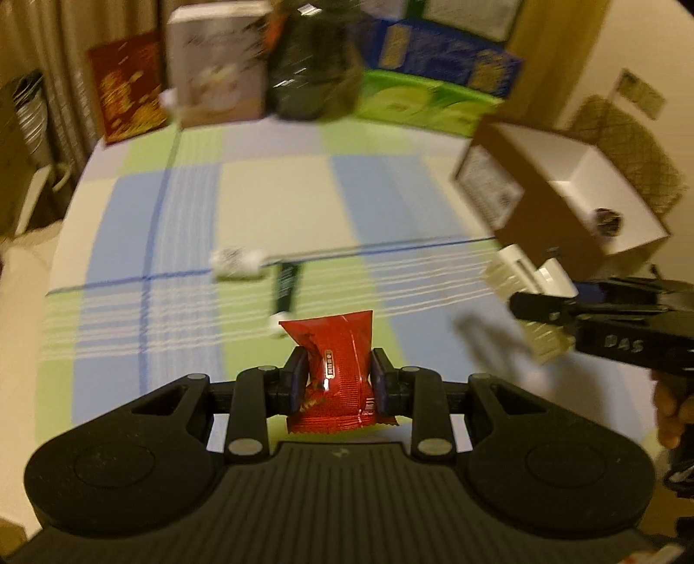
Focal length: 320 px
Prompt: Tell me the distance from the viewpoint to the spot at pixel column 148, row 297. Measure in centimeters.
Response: Close to 26.0 cm.

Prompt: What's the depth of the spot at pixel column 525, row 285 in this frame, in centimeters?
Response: It's 19.6 cm away.

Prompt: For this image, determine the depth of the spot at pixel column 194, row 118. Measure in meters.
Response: Around 0.408 m.

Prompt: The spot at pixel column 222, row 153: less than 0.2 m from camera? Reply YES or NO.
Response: NO.

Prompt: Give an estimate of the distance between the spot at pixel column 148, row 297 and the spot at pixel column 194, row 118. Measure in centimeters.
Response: Approximately 29.7 cm.

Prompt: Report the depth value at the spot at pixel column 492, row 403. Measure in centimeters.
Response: About 7.5 cm from the camera.

